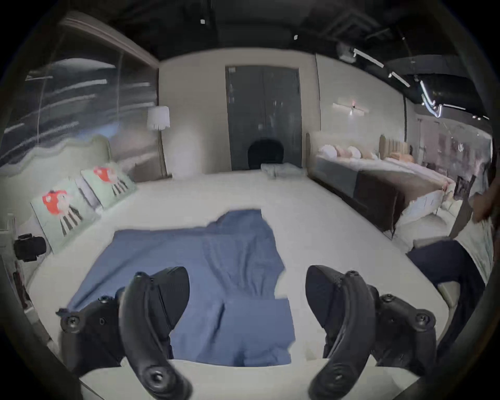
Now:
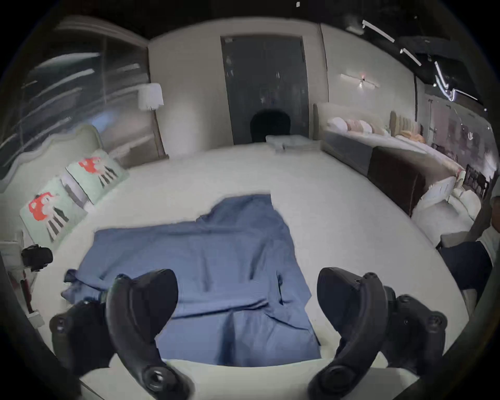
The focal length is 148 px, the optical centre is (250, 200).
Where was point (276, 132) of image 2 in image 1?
[271, 161]
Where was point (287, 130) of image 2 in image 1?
[280, 158]
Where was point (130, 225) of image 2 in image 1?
[150, 227]
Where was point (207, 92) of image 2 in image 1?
[210, 118]
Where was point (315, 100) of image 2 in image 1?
[308, 129]
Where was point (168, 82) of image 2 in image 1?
[175, 105]
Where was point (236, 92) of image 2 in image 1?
[236, 120]
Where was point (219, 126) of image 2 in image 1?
[219, 151]
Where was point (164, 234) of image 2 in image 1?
[183, 234]
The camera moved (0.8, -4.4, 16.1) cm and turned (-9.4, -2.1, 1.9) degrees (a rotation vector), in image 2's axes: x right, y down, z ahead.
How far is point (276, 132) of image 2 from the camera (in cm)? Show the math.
Match in image 1: (271, 161)
Lens distortion: too large to triangulate
Estimated depth: about 157.8 cm
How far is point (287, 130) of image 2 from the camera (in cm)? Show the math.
Match in image 1: (280, 158)
Lens distortion: too large to triangulate
Estimated depth: about 154.2 cm
